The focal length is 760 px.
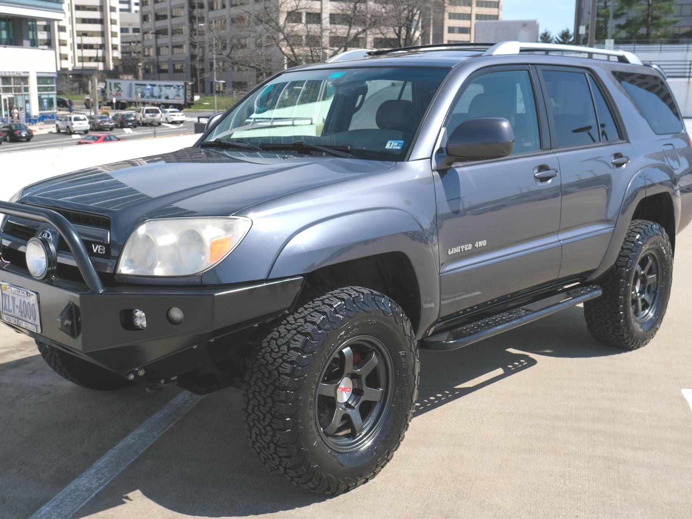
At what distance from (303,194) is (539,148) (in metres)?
1.76

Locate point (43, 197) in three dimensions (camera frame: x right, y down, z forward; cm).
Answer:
(-137, -28, 341)

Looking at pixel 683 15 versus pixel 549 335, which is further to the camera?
pixel 683 15

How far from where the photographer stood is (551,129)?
173 inches

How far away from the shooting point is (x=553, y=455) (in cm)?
366

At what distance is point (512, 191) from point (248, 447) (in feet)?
6.20

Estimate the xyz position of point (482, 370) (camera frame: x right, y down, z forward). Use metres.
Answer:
(0.88, 0.71, 4.88)

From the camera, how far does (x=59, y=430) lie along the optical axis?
154 inches

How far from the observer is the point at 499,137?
11.5 ft

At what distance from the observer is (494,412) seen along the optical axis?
418 centimetres

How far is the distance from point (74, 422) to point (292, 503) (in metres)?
1.47

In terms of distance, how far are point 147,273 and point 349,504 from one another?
1307mm

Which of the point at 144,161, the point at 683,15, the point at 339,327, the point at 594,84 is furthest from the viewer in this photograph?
the point at 683,15

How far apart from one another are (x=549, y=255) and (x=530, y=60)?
3.68ft

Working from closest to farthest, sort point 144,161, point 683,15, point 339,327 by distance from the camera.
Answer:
1. point 339,327
2. point 144,161
3. point 683,15

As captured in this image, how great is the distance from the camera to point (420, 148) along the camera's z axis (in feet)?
11.9

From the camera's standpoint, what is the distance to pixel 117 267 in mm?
2923

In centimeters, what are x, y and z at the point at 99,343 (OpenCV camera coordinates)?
(-95, 32, 289)

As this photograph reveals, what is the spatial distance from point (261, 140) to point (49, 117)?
74.3 metres

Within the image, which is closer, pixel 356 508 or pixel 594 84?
pixel 356 508

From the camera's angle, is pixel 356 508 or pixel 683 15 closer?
pixel 356 508

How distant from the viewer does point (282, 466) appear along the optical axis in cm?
305

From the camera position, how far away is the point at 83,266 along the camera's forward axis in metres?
2.86
